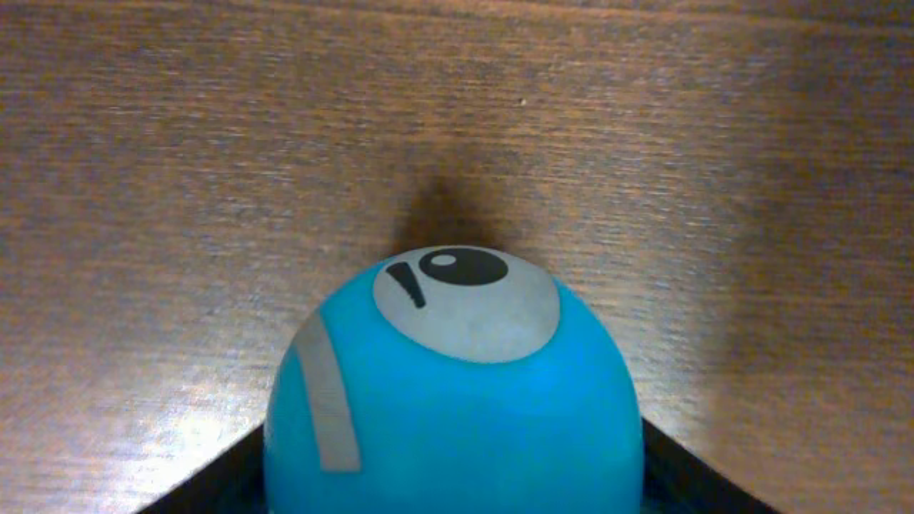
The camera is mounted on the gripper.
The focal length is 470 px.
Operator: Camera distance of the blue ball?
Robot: 60 millimeters
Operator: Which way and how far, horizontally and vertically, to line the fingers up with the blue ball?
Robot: Right by 1 millimeter, up by 29 millimeters
